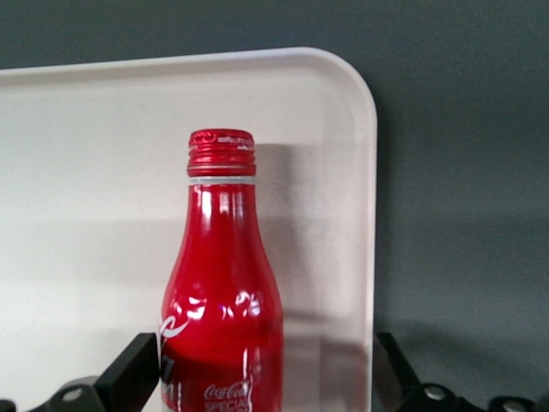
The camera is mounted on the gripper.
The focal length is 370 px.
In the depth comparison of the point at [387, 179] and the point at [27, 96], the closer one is the point at [387, 179].
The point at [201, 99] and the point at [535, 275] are 182 millimetres apart.
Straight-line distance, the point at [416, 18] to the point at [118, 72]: 153 millimetres.
